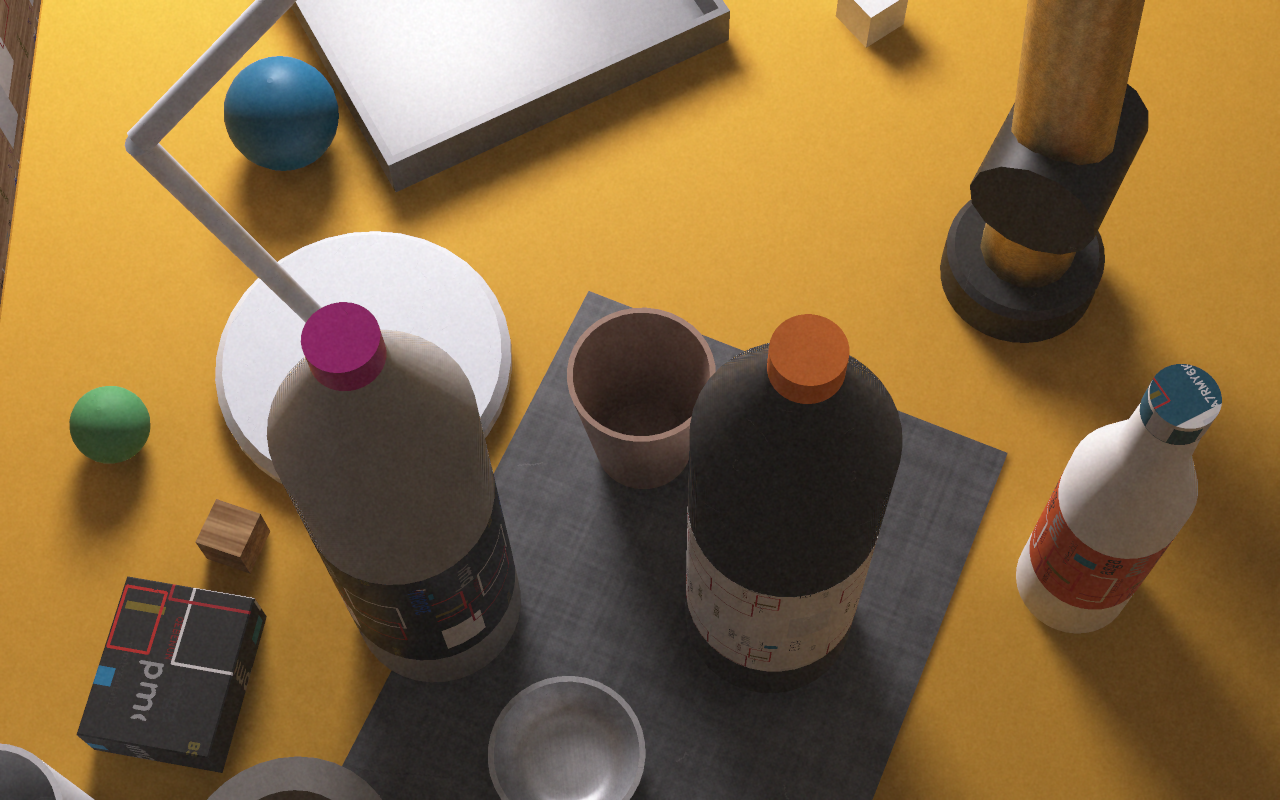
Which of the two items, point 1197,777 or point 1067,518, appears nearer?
point 1067,518

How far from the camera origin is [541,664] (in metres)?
0.932

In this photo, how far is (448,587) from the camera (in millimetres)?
810

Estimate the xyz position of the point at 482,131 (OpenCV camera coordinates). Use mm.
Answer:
(-94, -159, 1051)

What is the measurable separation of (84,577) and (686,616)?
327 mm

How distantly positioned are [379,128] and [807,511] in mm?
481

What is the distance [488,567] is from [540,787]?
0.451ft

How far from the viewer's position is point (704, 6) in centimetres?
109.9

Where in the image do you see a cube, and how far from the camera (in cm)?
(233,536), 93.9 cm

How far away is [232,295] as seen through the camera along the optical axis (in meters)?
1.031

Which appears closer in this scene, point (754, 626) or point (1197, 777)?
point (754, 626)

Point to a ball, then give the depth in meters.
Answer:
(281,113), 1.012 meters

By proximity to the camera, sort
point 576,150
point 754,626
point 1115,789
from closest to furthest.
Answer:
point 754,626 → point 1115,789 → point 576,150

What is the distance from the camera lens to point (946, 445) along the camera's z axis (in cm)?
98.1

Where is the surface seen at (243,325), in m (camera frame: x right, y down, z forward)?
(-0.224, -0.042, 1.002)

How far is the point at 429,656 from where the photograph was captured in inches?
34.92

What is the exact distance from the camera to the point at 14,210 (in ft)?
3.473

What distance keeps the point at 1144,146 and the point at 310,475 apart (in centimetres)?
59.0

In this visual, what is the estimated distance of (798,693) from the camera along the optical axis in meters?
0.923
